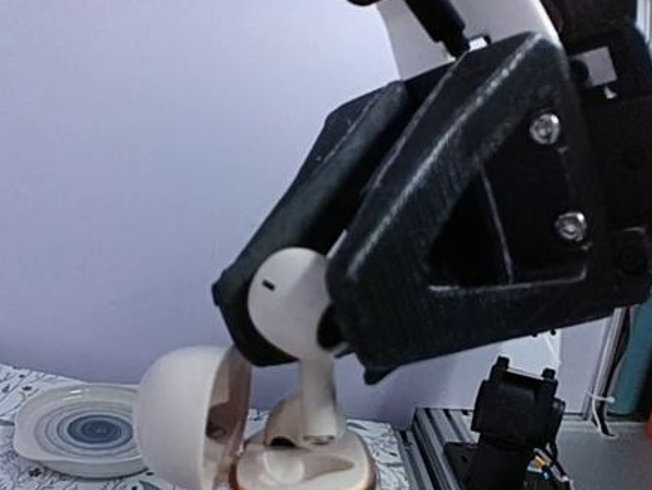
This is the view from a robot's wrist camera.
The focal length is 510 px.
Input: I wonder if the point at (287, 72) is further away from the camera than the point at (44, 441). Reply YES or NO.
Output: YES
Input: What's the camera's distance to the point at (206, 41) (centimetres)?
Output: The depth is 63.0 cm.
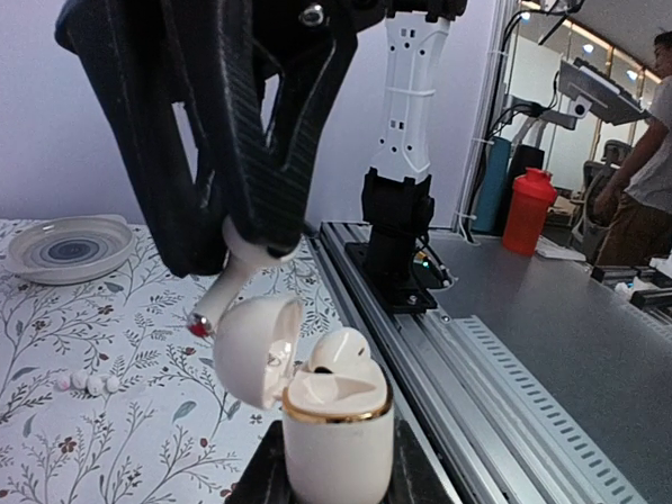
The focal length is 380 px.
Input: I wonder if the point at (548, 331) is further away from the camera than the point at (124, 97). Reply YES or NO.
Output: YES
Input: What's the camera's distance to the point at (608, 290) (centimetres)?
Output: The depth is 59.3 cm.
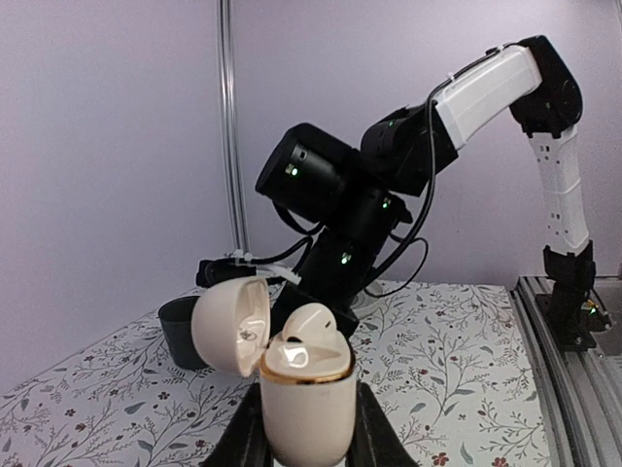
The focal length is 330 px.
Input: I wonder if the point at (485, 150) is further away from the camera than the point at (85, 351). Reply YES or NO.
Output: YES
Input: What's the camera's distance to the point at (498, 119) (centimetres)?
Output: The depth is 60.8 cm.
